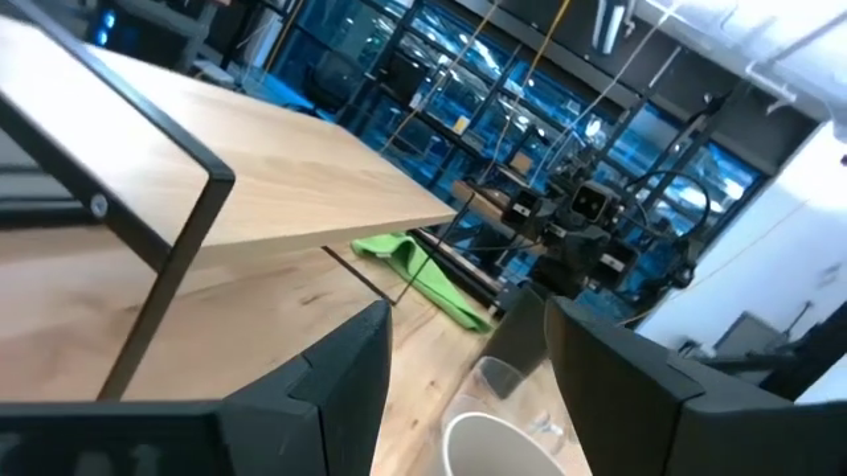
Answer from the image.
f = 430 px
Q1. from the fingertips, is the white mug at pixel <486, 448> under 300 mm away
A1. yes

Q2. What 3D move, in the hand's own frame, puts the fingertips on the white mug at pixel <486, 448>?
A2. 20 mm right, 122 mm down, 76 mm forward

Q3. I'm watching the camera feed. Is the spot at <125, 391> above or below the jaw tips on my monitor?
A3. below

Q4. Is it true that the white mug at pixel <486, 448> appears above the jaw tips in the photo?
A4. no

